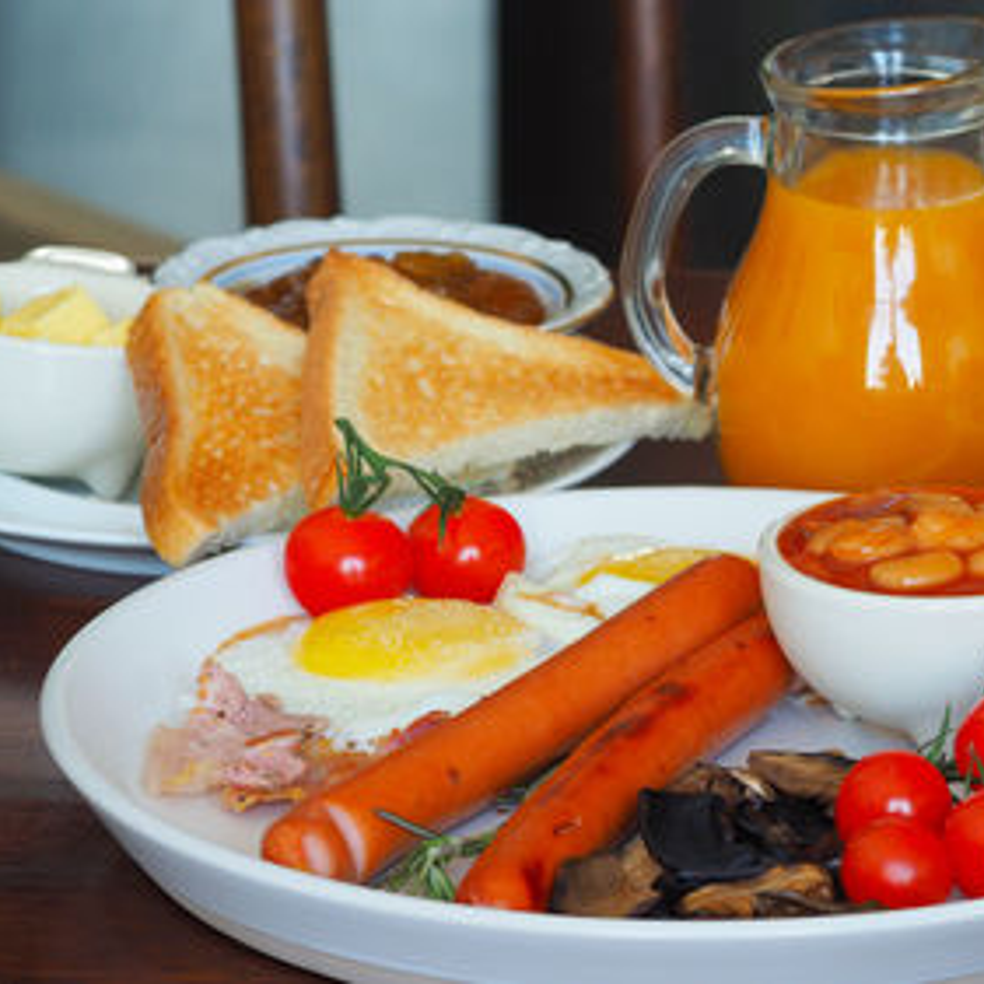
Q: what's the real distance the fried egg at (439, 642) to the glass pitcher at (870, 267)
In inches, please.
A: 6.7 inches
Q: What size is the white bowl at (390, 236) along its longest edge, in inches?
A: 6.0 inches
Q: Depth estimate for the glass pitcher at (870, 267), please. In inches, please.
A: 35.2 inches
